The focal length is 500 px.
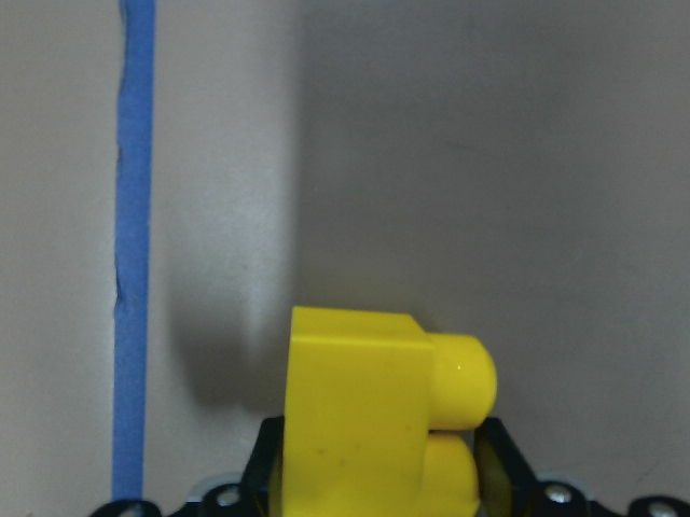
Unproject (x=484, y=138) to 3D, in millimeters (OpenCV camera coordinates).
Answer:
(42, -37, 152)

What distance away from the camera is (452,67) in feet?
0.489

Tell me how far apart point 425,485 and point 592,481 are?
0.242 ft

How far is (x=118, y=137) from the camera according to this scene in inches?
5.89

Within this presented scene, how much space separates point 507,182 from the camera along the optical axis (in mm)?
155

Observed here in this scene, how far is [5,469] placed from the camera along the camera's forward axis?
0.164 metres

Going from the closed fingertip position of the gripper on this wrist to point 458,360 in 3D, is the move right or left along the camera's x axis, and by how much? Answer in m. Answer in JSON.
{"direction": "right", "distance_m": 0.018}

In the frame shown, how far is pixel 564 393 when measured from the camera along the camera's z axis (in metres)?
0.165

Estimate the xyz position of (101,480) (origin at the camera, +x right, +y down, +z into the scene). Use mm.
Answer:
(-82, 73, 165)

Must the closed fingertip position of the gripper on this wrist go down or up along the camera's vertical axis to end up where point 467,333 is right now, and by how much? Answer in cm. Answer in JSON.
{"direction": "up", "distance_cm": 3.4}

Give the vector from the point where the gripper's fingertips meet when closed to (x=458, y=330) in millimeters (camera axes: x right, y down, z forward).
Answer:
(23, -35, 1)

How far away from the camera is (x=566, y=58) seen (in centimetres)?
14.9

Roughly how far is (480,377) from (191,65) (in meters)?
0.122

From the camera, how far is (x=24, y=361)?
0.159 m

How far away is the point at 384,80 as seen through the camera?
0.149 meters

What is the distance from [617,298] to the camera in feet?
0.528

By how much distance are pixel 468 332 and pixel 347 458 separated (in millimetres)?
58

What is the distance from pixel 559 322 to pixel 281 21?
0.127 metres

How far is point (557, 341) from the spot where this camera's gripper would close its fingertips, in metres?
0.064

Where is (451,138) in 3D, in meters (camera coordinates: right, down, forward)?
(0.031, -0.037, 0.152)

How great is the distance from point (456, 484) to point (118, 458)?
109 mm
